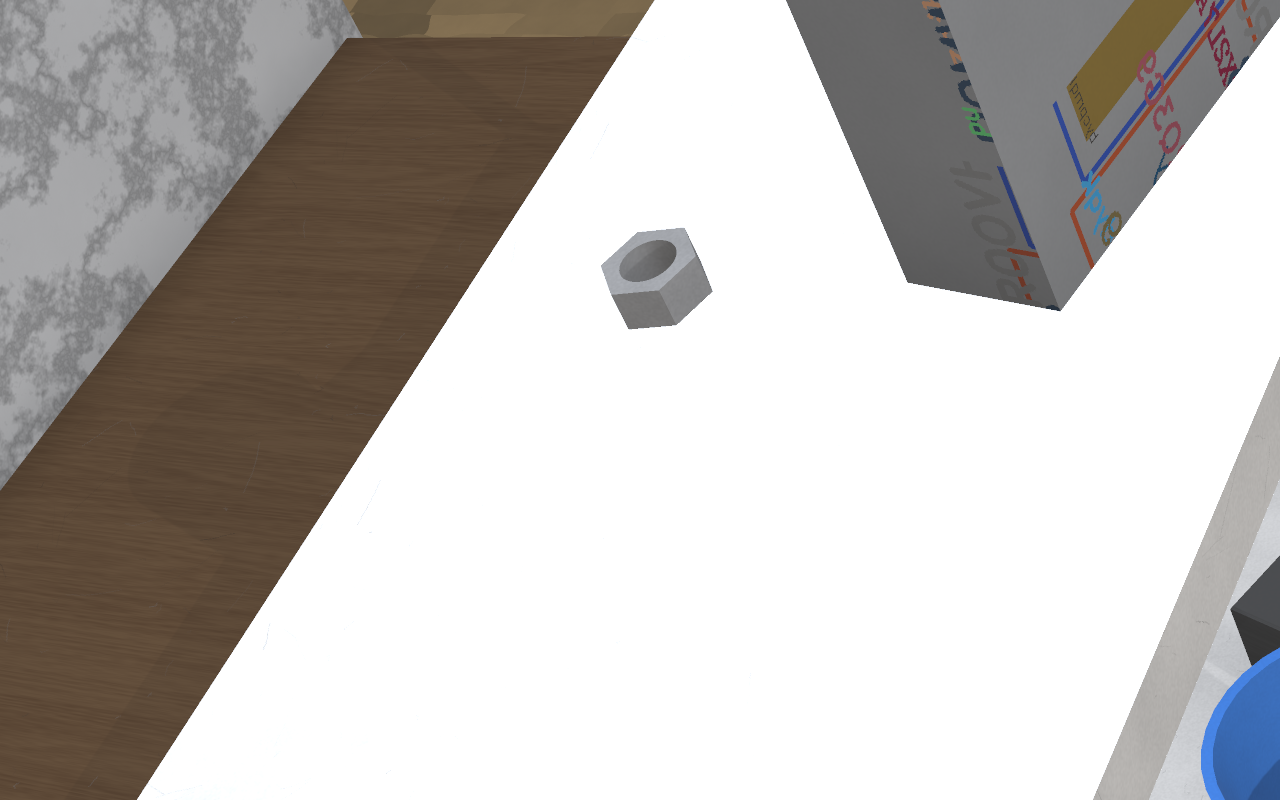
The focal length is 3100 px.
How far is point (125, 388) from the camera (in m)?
1.746
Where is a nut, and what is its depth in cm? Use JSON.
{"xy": [656, 278], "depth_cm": 63.7}
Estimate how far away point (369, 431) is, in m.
1.630
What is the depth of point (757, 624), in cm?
56.6
